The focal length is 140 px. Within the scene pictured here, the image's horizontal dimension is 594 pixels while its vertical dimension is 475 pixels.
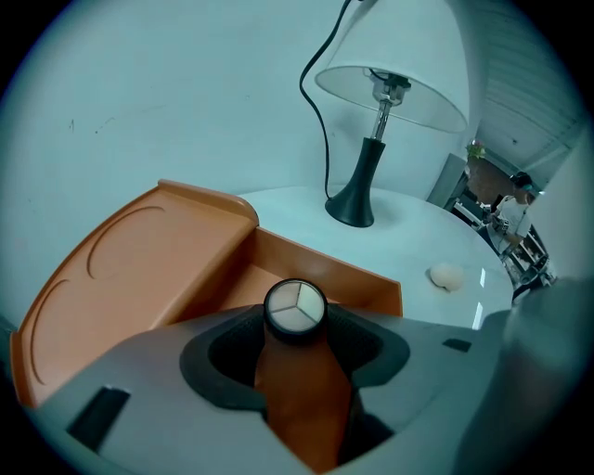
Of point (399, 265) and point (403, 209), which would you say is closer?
point (399, 265)

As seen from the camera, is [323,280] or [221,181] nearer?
[323,280]

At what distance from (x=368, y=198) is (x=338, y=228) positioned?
8.3 cm

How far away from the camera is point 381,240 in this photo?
0.701ft

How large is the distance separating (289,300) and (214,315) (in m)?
0.051

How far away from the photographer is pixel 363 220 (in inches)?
9.21

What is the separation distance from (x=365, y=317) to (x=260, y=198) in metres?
0.255

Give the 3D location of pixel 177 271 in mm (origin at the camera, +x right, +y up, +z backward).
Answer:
(-65, -19, -63)

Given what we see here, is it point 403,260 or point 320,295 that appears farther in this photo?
point 403,260

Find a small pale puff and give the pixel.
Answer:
[446,276]

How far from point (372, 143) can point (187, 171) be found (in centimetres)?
30.9

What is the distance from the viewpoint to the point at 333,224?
0.230 meters

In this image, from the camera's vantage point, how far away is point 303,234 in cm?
20.5

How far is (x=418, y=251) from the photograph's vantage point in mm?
203

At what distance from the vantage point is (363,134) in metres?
0.292

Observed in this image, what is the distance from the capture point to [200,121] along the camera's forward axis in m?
0.159

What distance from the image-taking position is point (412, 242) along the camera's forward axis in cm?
22.1

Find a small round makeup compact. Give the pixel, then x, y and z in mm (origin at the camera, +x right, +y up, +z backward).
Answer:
(294, 309), at (-1, -52, -94)

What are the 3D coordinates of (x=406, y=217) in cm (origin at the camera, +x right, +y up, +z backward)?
(27.3, 4.9, -29.3)
